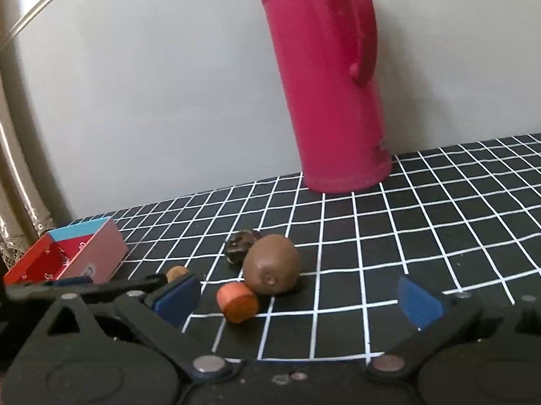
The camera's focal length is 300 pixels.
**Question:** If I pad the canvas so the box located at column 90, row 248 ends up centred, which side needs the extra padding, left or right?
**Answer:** left

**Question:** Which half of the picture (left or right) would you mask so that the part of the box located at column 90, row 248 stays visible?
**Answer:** right

